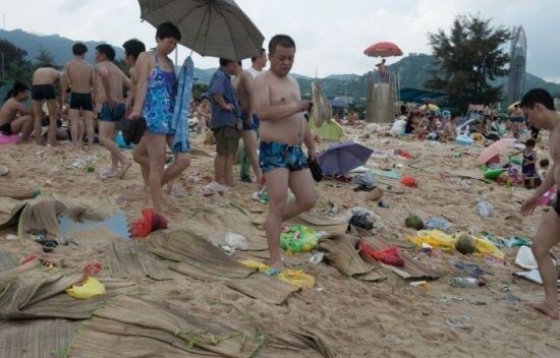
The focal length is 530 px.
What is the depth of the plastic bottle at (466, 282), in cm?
460.2
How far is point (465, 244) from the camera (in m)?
5.508
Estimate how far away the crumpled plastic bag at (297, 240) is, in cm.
473.8
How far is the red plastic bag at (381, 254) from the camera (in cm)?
472.3
